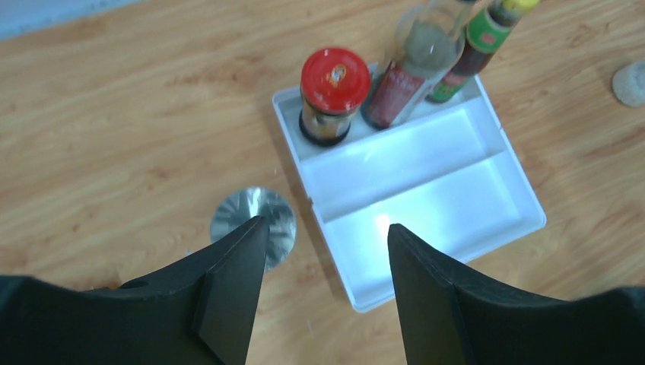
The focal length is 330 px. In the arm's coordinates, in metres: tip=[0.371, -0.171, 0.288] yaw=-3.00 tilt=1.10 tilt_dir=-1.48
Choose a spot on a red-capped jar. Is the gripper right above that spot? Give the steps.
Red-capped jar: at (337, 79)
Where the gripper would land: (308, 249)
Gap right in the image ~ 0.017 m
Gap up in the image ~ 0.150 m
Image right, in the arm's axes = (cos(yaw), sin(yaw)) = (cos(-3.00), sin(-3.00)) = (-0.990, -0.141)
Image up, in the arm's axes = (-sin(yaw), cos(yaw)) = (0.141, -0.990)
Move = gap right * image right + gap up * image up = 0.017 * (-0.990, -0.141) + 0.150 * (0.141, -0.990) = (0.004, -0.151) m
New position = tip + move = (0.371, -0.171) + (0.004, -0.151) = (0.375, -0.322) m
Distance to move = sqrt(0.004**2 + (-0.151)**2) = 0.151 m
Lined up (within 0.02 m)? 0.151 >= 0.02, so no
